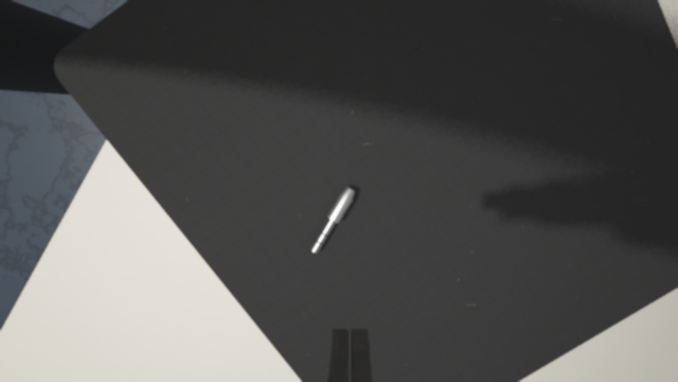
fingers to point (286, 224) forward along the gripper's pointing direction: 174 mm
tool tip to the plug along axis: 166 mm
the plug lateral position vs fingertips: left by 10 mm
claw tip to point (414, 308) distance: 212 mm
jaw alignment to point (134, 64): left by 149 mm, up by 98 mm
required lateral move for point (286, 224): left
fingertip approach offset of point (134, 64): 167 mm
